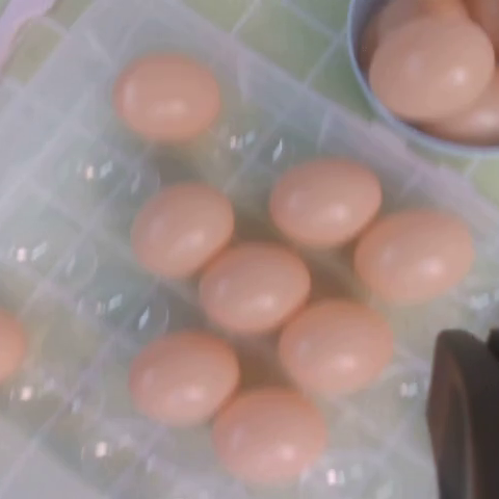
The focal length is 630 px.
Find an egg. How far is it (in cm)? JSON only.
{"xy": [269, 434], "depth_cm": 28.0}
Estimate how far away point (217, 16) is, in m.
0.330
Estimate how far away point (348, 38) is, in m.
0.291
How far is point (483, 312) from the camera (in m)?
0.310
